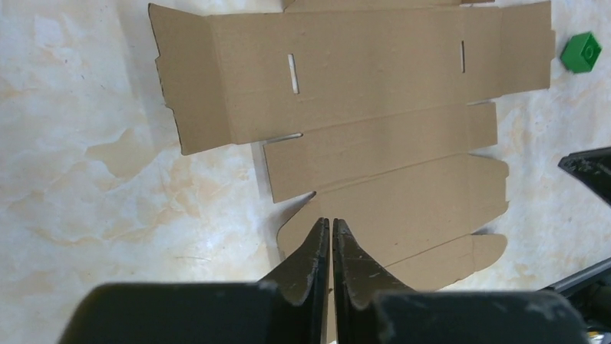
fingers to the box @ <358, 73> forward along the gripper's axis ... 7 inches.
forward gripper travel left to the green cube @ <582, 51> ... 11 inches.
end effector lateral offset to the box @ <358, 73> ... Right 1 inch.
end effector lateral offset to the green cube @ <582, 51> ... Right 11 inches.
